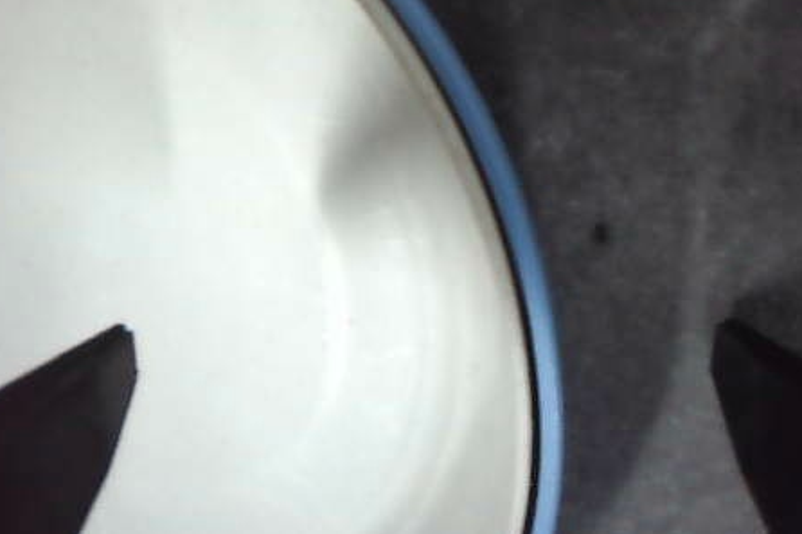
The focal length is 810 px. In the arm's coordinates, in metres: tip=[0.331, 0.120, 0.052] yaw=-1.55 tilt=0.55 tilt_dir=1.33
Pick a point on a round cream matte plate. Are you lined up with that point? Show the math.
Round cream matte plate: pixel (133, 103)
Spot straight below the gripper: (471, 314)
Error right in the picture ≈ -0.073 m
Error up in the picture ≈ 0.029 m
Picture right, in the arm's axes = (cos(yaw), sin(yaw)) = (cos(-1.55), sin(-1.55)) = (0.021, -1.000)
Picture up, in the arm's axes = (-sin(yaw), cos(yaw)) = (1.000, 0.021)
Move = error right × picture right + error up × picture up = -0.073 × (0.021, -1.000) + 0.029 × (1.000, 0.021) = (0.027, 0.074) m
Target = tip + move = (0.331, 0.120) + (0.027, 0.074) = (0.358, 0.194) m
Distance to move = √(0.027² + 0.074²) = 0.079 m
Lined up (within 0.02 m)? 0.079 ≥ 0.02, so no
